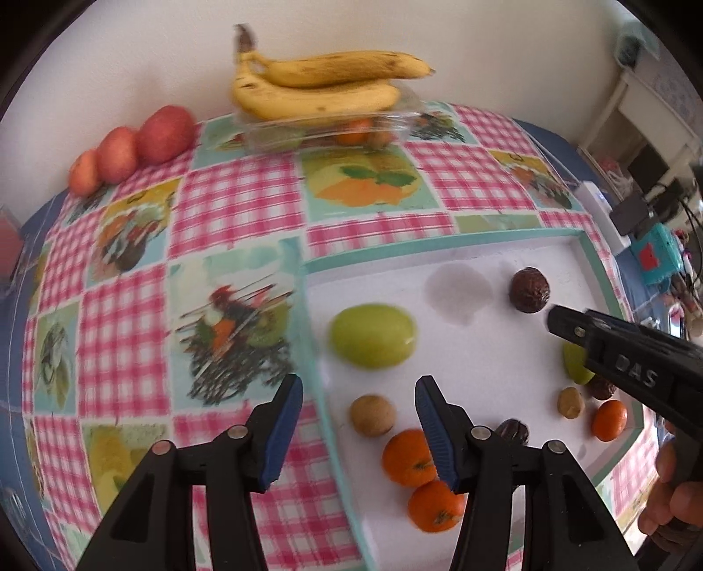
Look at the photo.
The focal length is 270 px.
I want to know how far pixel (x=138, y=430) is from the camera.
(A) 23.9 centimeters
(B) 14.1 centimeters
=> B
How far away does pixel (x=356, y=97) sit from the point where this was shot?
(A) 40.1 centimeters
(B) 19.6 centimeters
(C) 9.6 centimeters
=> B
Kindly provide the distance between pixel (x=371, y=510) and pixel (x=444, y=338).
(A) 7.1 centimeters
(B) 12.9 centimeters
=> B
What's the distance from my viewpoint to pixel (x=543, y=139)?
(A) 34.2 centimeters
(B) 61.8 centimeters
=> A
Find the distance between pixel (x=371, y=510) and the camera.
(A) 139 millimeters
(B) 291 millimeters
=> A
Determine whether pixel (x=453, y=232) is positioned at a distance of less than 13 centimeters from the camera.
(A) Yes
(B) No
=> B
